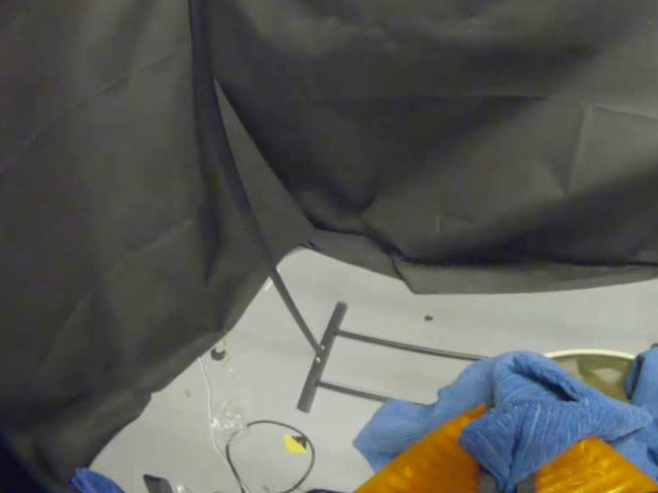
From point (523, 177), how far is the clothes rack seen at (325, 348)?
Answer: 73.6 cm
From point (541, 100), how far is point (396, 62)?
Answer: 30.7 cm
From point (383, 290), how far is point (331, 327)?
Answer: 19.9 cm
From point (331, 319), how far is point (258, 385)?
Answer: 32.4 cm
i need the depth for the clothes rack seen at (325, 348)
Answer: 107.9 cm
